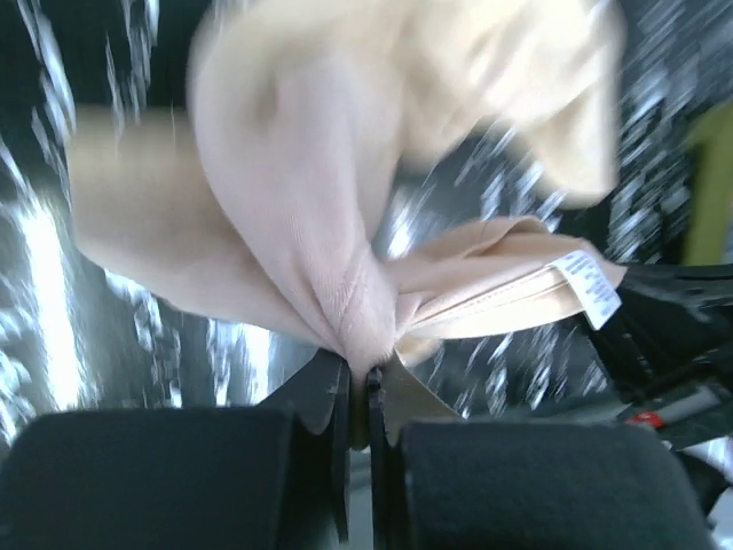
What's the depth to the spot at pixel x=322, y=393?
A. 89 mm
B. 351 mm
C. 177 mm
D. 699 mm
Answer: A
Is the spot at pixel x=67, y=252 less than 200 mm away from where the picture was taken?
A. No
B. Yes
Answer: A
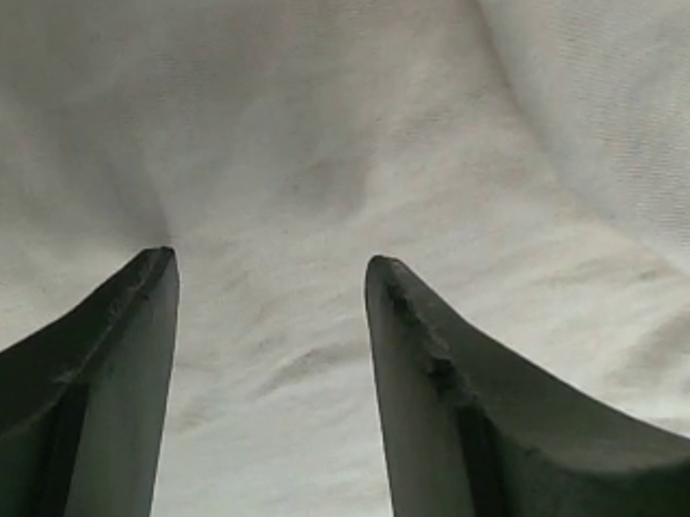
What's the depth to the spot at pixel x=585, y=334?
A. 222 mm
B. 402 mm
Answer: A
Is the spot at pixel x=639, y=316 less than 90 mm away from where the picture was taken?
A. Yes
B. No
Answer: B
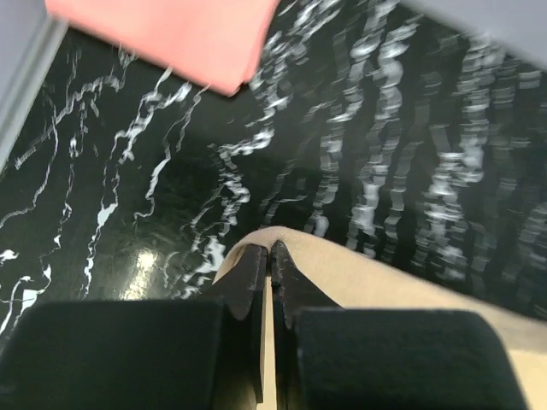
What's the depth to the spot at pixel x=211, y=212?
A. 1504 mm
B. 377 mm
C. 948 mm
D. 598 mm
Answer: B
Is the spot at pixel x=426, y=65 less than 220 mm away from where the picture was taken?
A. Yes
B. No
Answer: B
